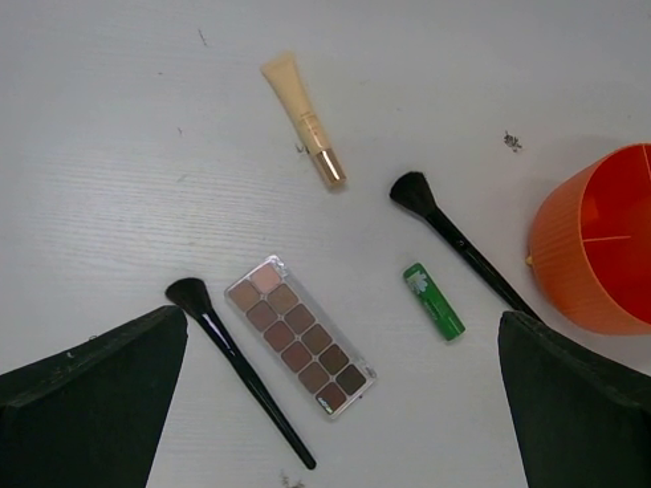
Q: Does the eyeshadow palette sit sideways between the green tube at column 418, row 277 and the image's right edge?
A: No.
Q: After the green tube and the eyeshadow palette trade places, the green tube ends up on which side of where it started in the image, right or left?
A: Left.
